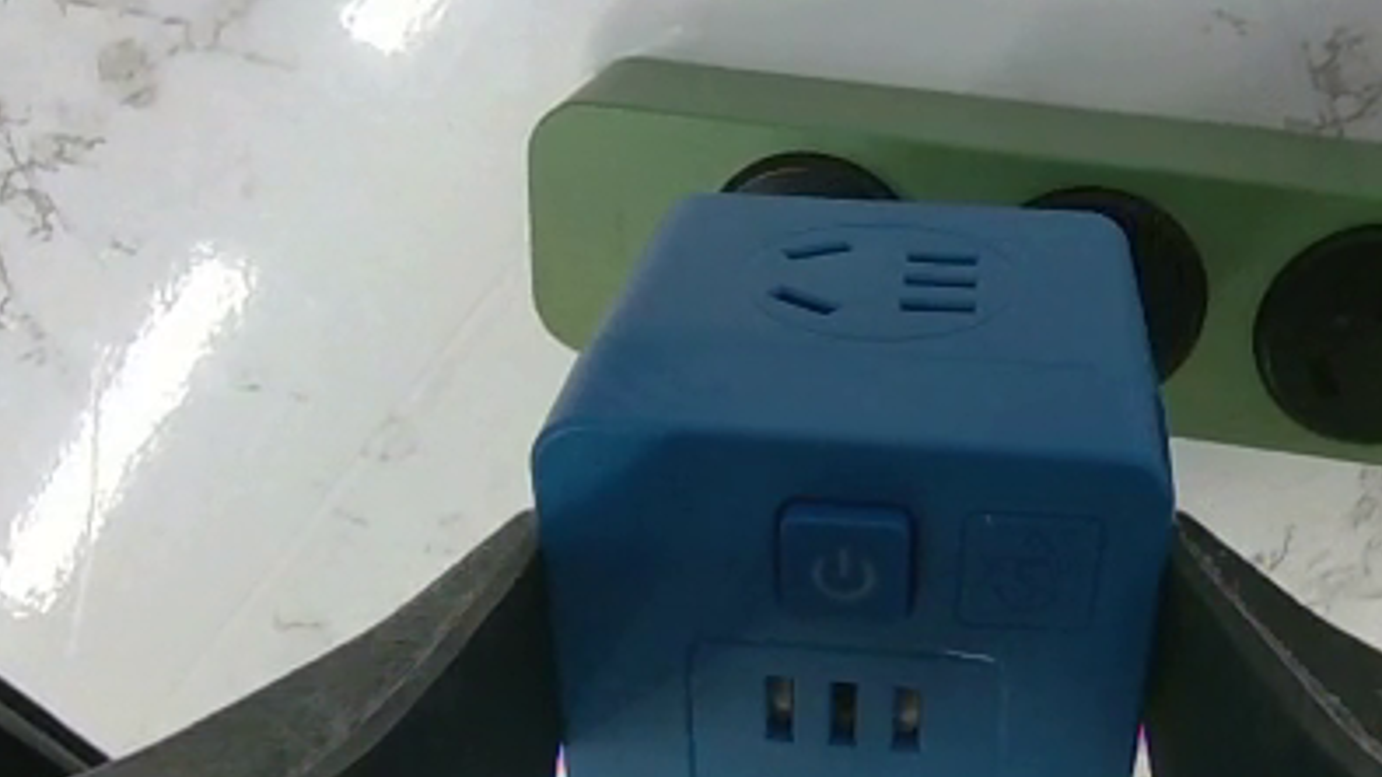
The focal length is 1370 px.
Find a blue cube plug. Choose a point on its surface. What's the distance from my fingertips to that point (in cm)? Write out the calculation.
Where the fingertips would meet: pixel (854, 548), depth ~ 14.9 cm
Blue cube plug: pixel (858, 477), depth ~ 12.5 cm
Forward = object depth - fingertip depth = 12.5 - 14.9 = -2.4 cm
Right of the fingertips ~ 0.1 cm
Down from the fingertips ~ -1.0 cm
Distance = sqrt(forward**2 + right**2 + down**2) = sqrt((-2.4)**2 + 0.1**2 + (-1.0)**2) = 2.6 cm
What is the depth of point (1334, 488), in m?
0.255
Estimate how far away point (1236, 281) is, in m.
0.212
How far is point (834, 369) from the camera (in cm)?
13.4
